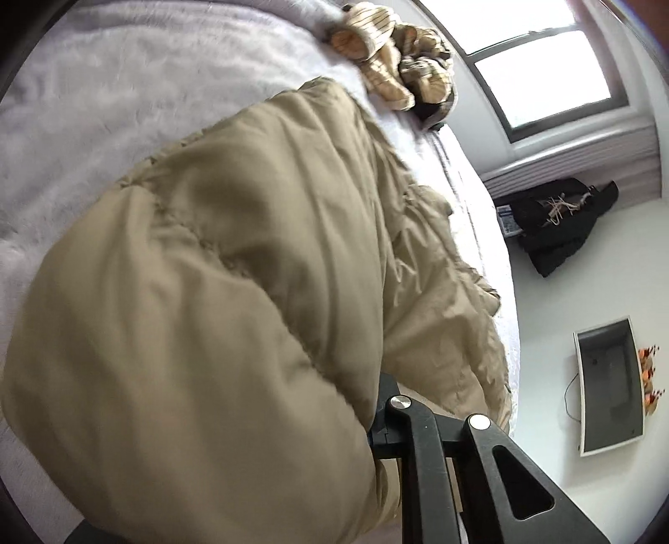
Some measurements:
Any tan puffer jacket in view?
yes
